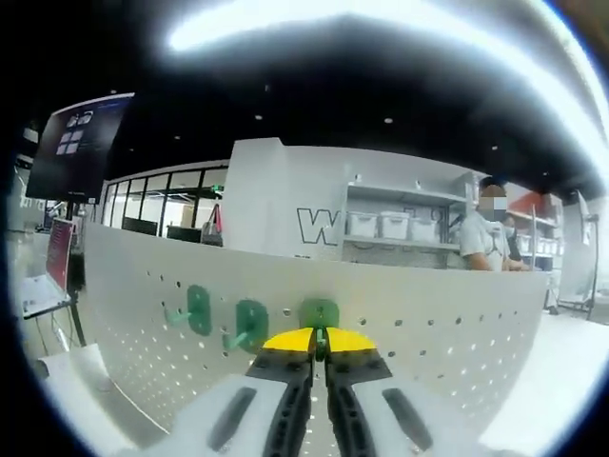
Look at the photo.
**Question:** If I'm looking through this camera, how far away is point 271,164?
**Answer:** approximately 268.1 cm

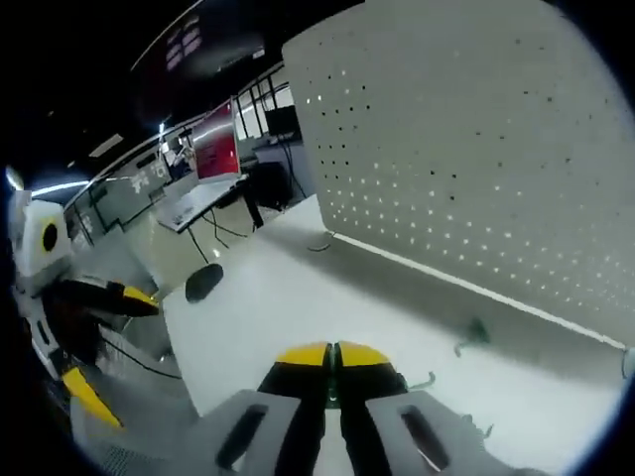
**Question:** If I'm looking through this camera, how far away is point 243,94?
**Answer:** approximately 456.7 cm

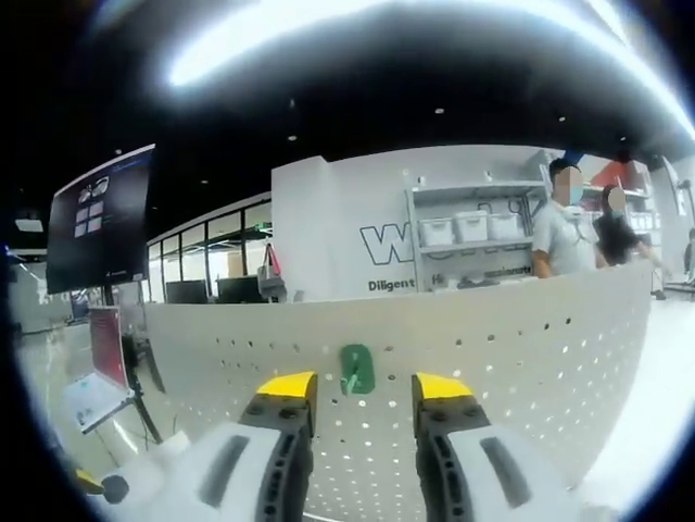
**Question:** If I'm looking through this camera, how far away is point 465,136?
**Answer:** approximately 233.0 cm

